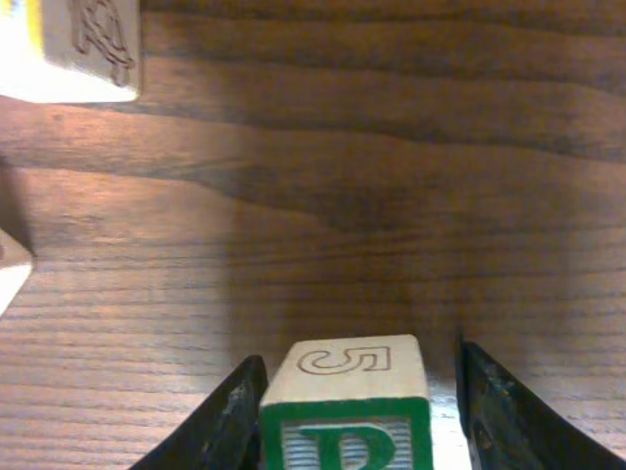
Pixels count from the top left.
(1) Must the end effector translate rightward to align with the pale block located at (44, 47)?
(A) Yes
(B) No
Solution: B
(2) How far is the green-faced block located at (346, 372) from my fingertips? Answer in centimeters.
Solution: 1.4 cm
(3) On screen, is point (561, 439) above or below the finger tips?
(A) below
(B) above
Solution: A
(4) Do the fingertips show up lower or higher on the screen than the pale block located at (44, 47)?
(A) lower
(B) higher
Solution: A
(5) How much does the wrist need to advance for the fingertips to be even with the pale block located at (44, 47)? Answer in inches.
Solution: 0.3 in
